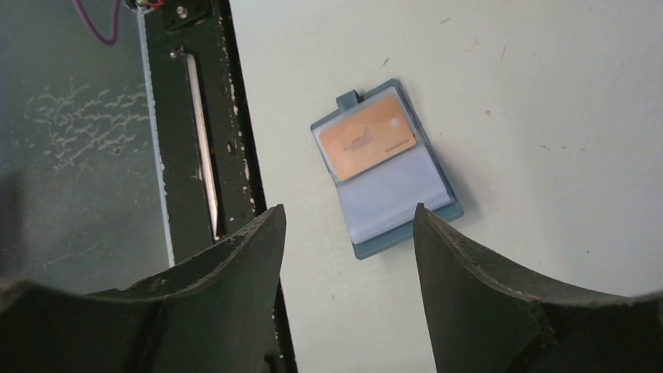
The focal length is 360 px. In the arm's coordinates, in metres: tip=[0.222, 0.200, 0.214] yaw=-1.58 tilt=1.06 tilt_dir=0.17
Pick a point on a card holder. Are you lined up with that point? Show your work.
Card holder: pixel (374, 145)
Going straight down, the gripper lands at: (414, 220)
Offset right in the image ~ -0.036 m
Offset up in the image ~ 0.073 m
Image right, in the arm's axes = (cos(yaw), sin(yaw)) = (cos(-1.58), sin(-1.58)) = (-0.009, -1.000)
Image up, in the arm's axes = (-sin(yaw), cos(yaw)) = (1.000, -0.009)
Move = offset right * image right + offset up * image up = -0.036 * (-0.009, -1.000) + 0.073 * (1.000, -0.009) = (0.073, 0.035) m
New position = tip + move = (0.222, 0.200) + (0.073, 0.035) = (0.295, 0.235) m
Distance to move = sqrt(0.073**2 + 0.035**2) = 0.081 m
Lined up (within 0.02 m)? 0.081 >= 0.02, so no
